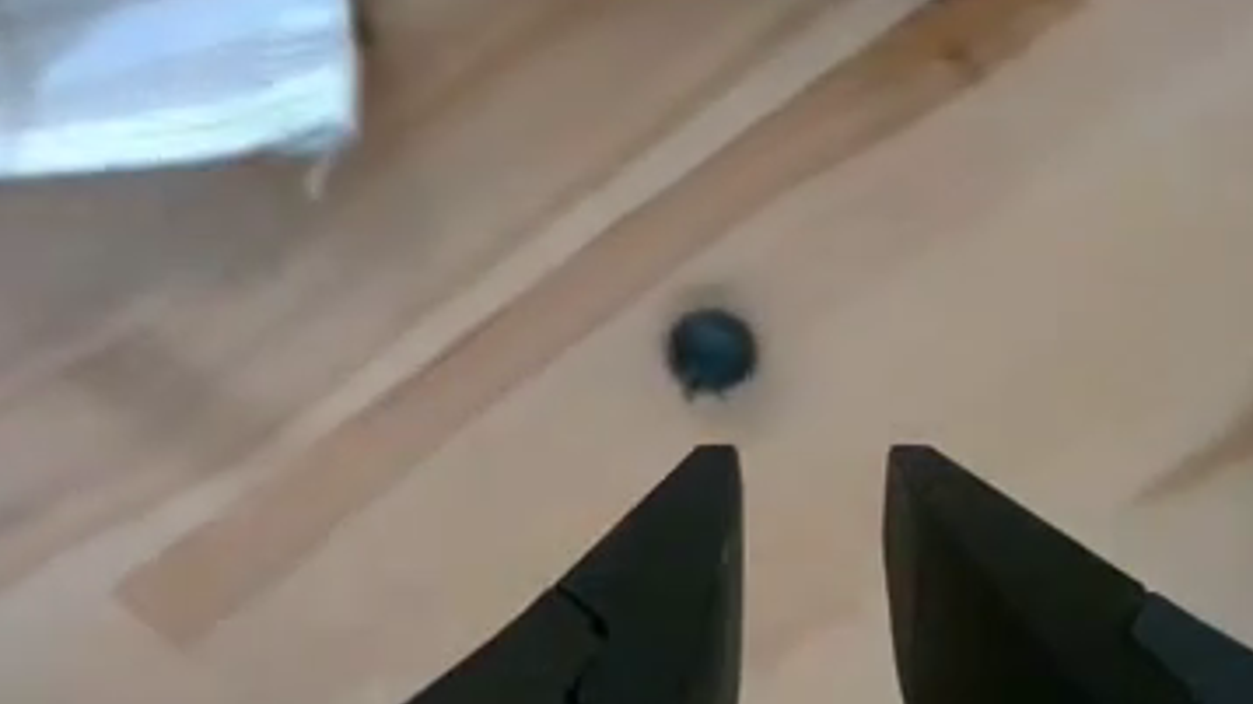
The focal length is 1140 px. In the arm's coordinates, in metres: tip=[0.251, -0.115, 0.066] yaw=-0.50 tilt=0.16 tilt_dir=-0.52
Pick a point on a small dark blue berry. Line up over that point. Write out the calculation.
Small dark blue berry: at (708, 337)
Going straight down, the gripper lands at: (711, 254)
Offset right in the image: about -0.001 m
Offset up in the image: about -0.012 m
Image right, in the arm's axes = (cos(yaw), sin(yaw)) = (cos(-0.50), sin(-0.50)) = (0.878, -0.479)
Image up, in the arm's axes = (-sin(yaw), cos(yaw)) = (0.479, 0.878)
Move = offset right * image right + offset up * image up = -0.001 * (0.878, -0.479) + (-0.012) * (0.479, 0.878) = (-0.007, -0.010) m
New position = tip + move = (0.251, -0.115) + (-0.007, -0.010) = (0.244, -0.125) m
Length of the move = sqrt((-0.007)^2 + (-0.010)^2) = 0.012 m
Lined up already (within 0.02 m)? 0.012 < 0.02, so yes
